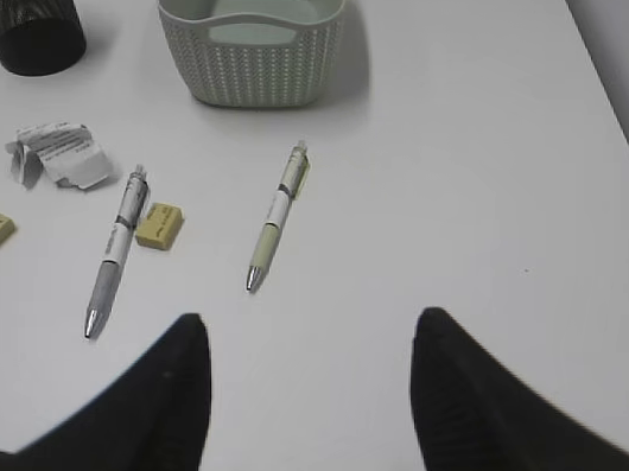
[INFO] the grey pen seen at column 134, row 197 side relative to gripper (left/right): left
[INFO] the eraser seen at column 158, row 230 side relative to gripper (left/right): left
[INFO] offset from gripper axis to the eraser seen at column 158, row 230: 10 centimetres to the left; 9 centimetres down
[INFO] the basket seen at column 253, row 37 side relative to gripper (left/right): left
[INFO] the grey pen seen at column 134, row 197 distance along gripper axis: 30 centimetres
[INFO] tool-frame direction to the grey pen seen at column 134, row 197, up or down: down
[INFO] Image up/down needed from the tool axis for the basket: up
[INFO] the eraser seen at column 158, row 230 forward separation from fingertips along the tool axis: 27 centimetres
